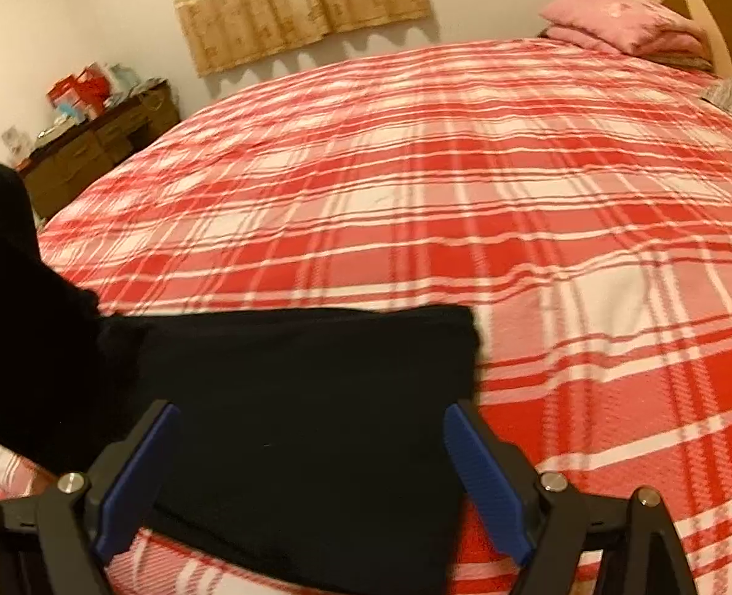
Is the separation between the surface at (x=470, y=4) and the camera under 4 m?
Yes
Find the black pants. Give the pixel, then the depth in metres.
(x=295, y=436), 0.172 m
